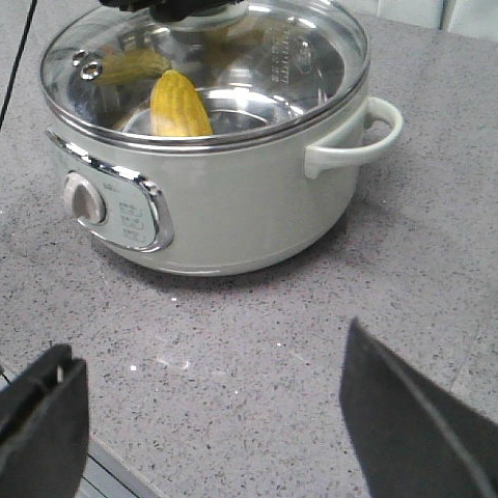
To approach the pot handle from its side facing toward the gripper, should you come in from the right or left, in the camera's view?
A. right
B. left
Answer: B. left
Of the two ends of the x-interval covering the corn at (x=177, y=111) and the pot handle, which, left or right, is set by the corn?
A. right
B. left
Answer: B. left
